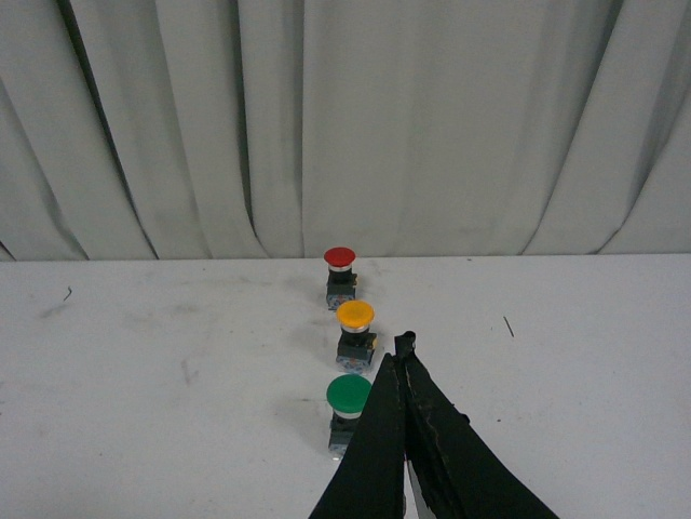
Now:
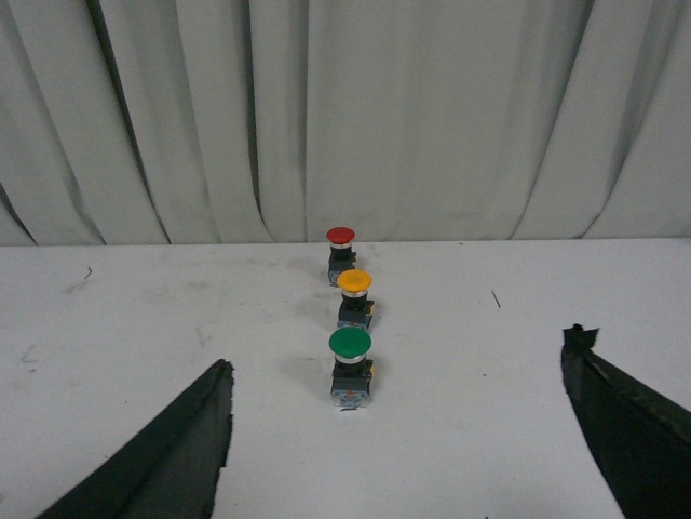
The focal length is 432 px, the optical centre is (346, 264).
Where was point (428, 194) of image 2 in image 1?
[434, 208]
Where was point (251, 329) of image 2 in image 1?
[241, 362]
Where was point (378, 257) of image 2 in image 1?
[380, 276]
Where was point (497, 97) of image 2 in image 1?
[512, 105]
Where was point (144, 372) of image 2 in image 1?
[122, 415]
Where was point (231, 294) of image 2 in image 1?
[221, 320]
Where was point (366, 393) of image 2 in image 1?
hidden
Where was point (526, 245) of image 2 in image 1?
[539, 262]
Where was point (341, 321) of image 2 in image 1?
[340, 356]
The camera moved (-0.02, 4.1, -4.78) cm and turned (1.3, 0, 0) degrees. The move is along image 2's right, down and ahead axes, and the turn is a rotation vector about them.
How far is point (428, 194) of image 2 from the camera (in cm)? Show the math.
Same point in image 1: (434, 208)
Lens distortion: small
With the camera's turn undone = (434, 208) rotated by (-1.3, 0, 0) degrees = (434, 218)
Disparity in y = 218 - 194 = 24 px
Pixels from centre = 218 - 264 = -46 px
Depth = (focal length · move down - pixels from centre · move ahead) / disparity = (432 · 4.1 - (-46) · (-4.78)) / 24 = (1771.2 - 219.88) / 24 = 1551.32 / 24 = 64.6 cm
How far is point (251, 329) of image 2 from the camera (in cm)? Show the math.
Same point in image 1: (241, 362)
Lens distortion: small
With the camera's turn undone = (241, 362) rotated by (-1.3, 0, 0) degrees = (240, 372)
Disparity in y = 372 - 329 = 43 px
Pixels from centre = 372 - 264 = 108 px
Depth = (focal length · move down - pixels from centre · move ahead) / disparity = (432 · 4.1 - 108 · (-4.78)) / 43 = (1771.2 - (-516.24)) / 43 = 2287.44 / 43 = 53.2 cm
